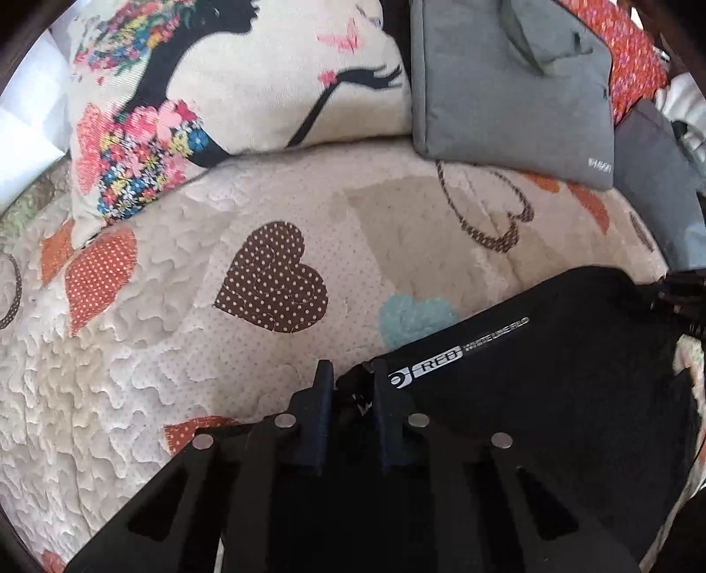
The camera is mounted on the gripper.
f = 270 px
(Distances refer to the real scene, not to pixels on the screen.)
Prompt: Distance between the spot at pixel [340, 260] and the spot at pixel [571, 357] please
Tell me briefly.
Response: ~169 mm

Prompt: Let me know the depth of the cream pillow near [221, 79]. Tell me briefly.
Response: Somewhere near 135 mm.

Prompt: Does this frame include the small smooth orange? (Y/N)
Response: N

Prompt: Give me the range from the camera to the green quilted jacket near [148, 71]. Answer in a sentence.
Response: This photo doesn't show any green quilted jacket.

Prompt: Taking depth into account, what's the distance between the heart-patterned quilt near [177, 353] and the spot at pixel [469, 423]? Tell me briefly.
Response: 171 mm or so.

Prompt: How far from the camera would you say the spot at pixel [185, 164] is? Answer in a sentence.
Response: It's about 172 mm away.

